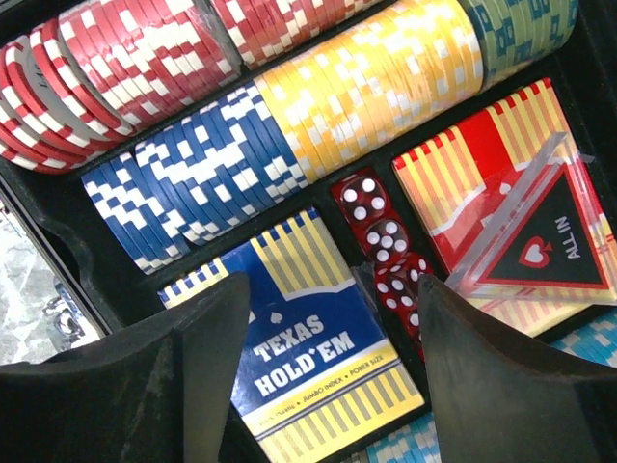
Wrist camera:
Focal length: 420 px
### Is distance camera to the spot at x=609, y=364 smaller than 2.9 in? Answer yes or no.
no

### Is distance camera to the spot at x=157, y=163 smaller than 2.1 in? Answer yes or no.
no

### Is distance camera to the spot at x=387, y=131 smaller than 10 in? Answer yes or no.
yes

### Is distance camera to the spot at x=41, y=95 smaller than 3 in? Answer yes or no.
no

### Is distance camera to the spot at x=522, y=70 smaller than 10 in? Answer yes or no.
yes

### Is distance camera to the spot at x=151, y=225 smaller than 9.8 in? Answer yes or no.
yes

